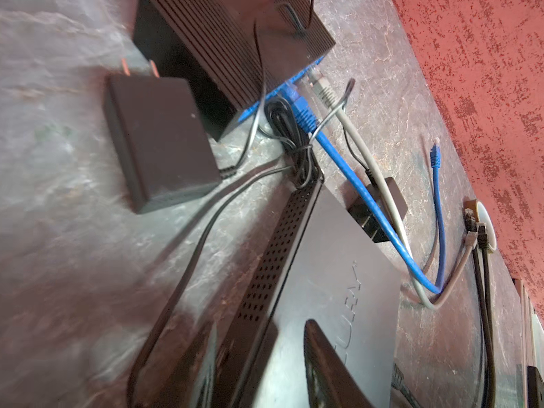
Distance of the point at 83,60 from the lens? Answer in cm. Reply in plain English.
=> Along the camera's viewing axis, the point at 83,60 is 10 centimeters out.
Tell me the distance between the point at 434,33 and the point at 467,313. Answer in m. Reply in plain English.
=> The point at 434,33 and the point at 467,313 sit about 0.52 meters from each other.
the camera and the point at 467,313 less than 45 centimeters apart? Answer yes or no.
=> yes
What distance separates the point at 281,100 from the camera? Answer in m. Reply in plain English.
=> The point at 281,100 has a depth from the camera of 0.16 meters.
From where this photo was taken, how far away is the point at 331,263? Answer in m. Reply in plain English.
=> The point at 331,263 is at a depth of 0.13 meters.
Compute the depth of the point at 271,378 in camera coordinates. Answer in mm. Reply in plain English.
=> In camera coordinates, the point at 271,378 has a depth of 95 millimeters.
